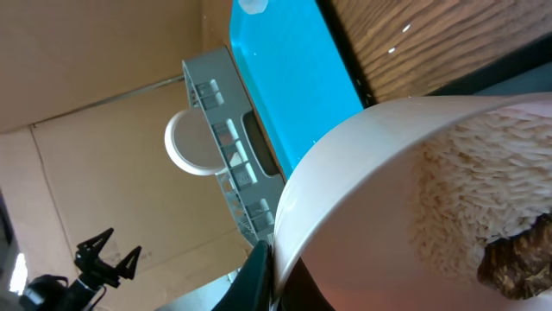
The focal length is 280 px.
Depth estimate for the spot at pixel (320, 104), please. ~13.3 inches
Which is closest to the camera between the spot at pixel (436, 69) and the spot at pixel (90, 28)? The spot at pixel (436, 69)
the camera and the spot at pixel (327, 25) less than 4 inches apart? (yes/no) No
What's the depth of the spot at pixel (255, 222) in this frame? ~24.1 inches
